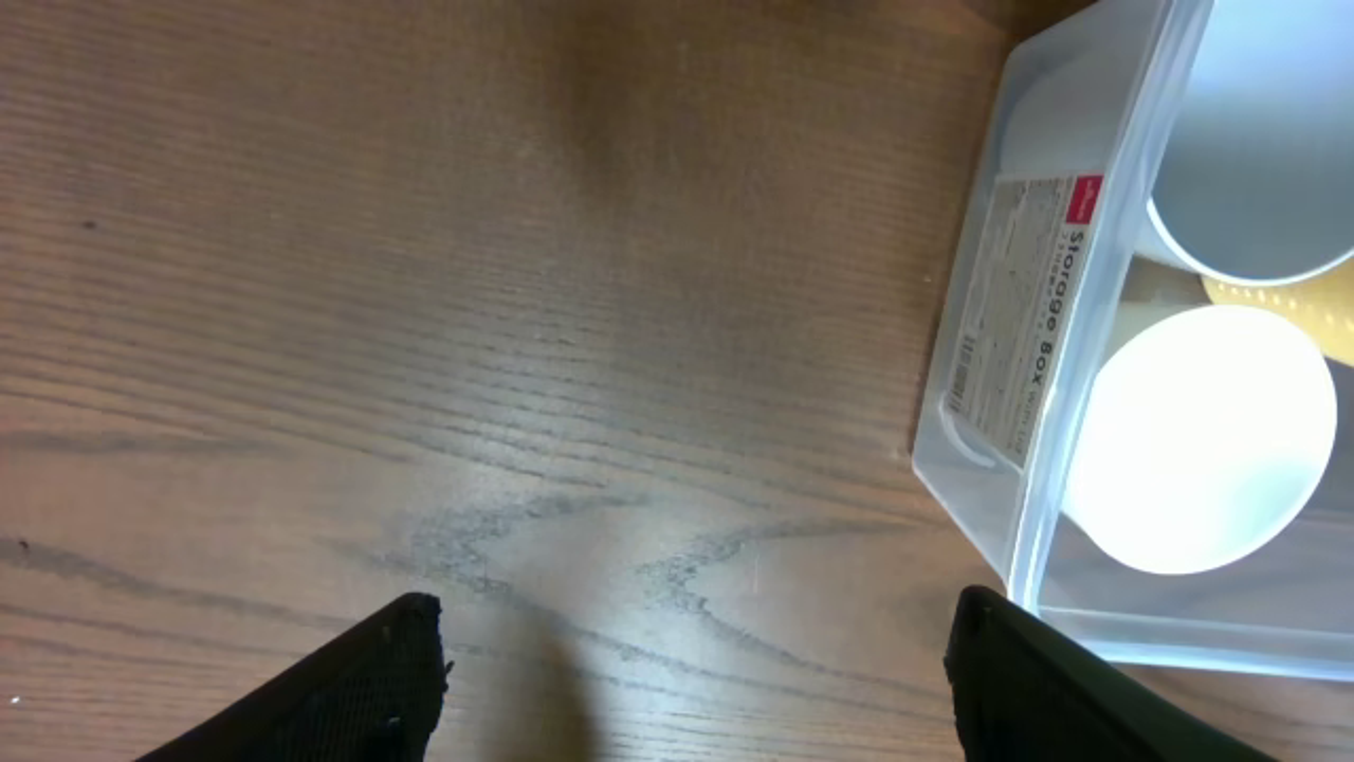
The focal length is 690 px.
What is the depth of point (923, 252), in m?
0.252
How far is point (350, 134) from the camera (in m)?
0.224
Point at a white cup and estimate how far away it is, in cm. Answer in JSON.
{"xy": [1206, 443], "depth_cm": 18.3}
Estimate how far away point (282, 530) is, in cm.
25.6
